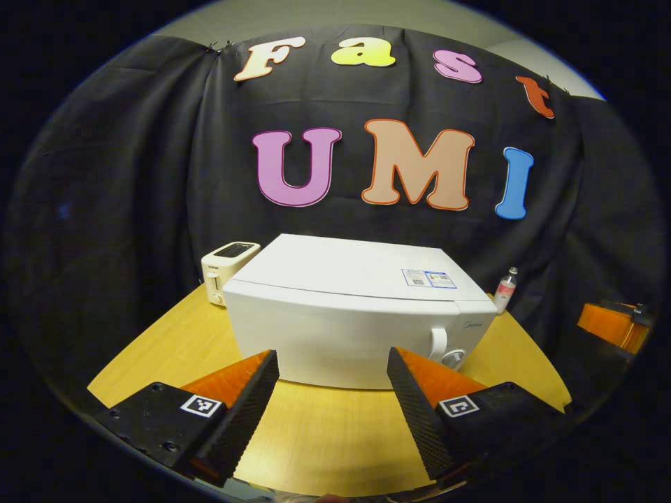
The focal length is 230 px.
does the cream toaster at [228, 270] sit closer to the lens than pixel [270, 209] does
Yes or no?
yes
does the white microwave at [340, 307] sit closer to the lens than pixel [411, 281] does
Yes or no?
yes
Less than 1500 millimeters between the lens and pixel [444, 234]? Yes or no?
yes
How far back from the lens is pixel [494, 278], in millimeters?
670 millimeters
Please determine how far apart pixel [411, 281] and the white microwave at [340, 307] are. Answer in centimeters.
12.7 centimeters
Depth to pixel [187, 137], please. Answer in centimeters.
63.9 centimeters
